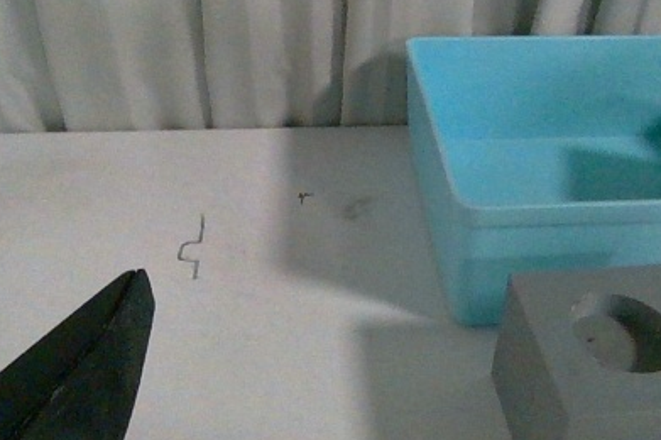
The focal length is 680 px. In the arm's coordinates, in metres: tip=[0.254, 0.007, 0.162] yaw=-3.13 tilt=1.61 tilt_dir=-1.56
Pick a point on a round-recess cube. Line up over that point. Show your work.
Round-recess cube: at (614, 405)
Where the gripper would land: below the picture
Error right in the picture ≈ 0.110 m
Error up in the picture ≈ 0.119 m
Picture right, in the arm's axes = (cos(yaw), sin(yaw)) = (cos(-3.13), sin(-3.13)) = (-1.000, -0.012)
Picture up, in the arm's axes = (-sin(yaw), cos(yaw)) = (0.012, -1.000)
Move = error right * picture right + error up * picture up = 0.110 * (-1.000, -0.012) + 0.119 * (0.012, -1.000) = (-0.109, -0.120) m
Goal = tip + move = (0.254, 0.007) + (-0.109, -0.120) = (0.145, -0.113) m
Length of the move = sqrt((-0.109)^2 + (-0.120)^2) = 0.162 m
Lined up before moving (within 0.02 m)? 0.162 >= 0.02, so no
